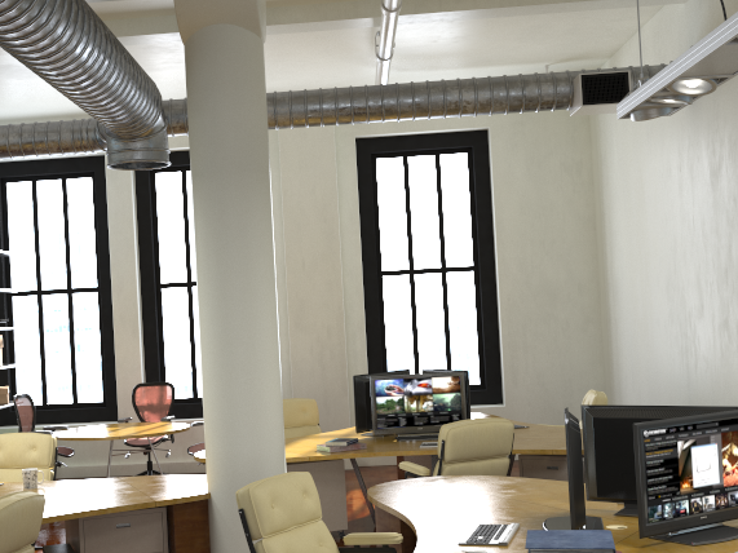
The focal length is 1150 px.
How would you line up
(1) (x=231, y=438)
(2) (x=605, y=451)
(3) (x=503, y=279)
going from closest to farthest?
(2) (x=605, y=451) < (1) (x=231, y=438) < (3) (x=503, y=279)

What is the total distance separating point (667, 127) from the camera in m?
10.7

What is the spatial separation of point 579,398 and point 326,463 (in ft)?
17.4

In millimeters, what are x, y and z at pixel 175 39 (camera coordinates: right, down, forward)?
(-1684, -2055, 9851)

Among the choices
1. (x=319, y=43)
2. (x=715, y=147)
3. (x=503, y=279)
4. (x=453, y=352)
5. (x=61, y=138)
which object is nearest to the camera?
(x=715, y=147)

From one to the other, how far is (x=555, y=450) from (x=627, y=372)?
416 cm

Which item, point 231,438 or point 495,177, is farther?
point 495,177

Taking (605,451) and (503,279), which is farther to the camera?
(503,279)

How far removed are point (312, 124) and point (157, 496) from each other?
12.8 ft

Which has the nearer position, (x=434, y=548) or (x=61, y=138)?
(x=434, y=548)

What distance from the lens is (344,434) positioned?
410 inches

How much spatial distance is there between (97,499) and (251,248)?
1879 millimetres

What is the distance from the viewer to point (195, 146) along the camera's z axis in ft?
23.9

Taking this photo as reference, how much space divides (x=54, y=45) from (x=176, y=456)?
8.42 m

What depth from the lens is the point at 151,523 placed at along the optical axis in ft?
23.9

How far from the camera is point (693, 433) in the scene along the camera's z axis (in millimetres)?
5423

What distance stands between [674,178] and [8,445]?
6231 mm

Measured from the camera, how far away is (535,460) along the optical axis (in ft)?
30.2

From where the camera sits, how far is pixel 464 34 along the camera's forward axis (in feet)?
36.6

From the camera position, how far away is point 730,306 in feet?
30.4

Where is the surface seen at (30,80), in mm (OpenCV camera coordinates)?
(-3529, -2045, 11684)

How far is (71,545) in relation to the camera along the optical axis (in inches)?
293

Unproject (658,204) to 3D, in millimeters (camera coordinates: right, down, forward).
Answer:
(2685, -668, 11154)
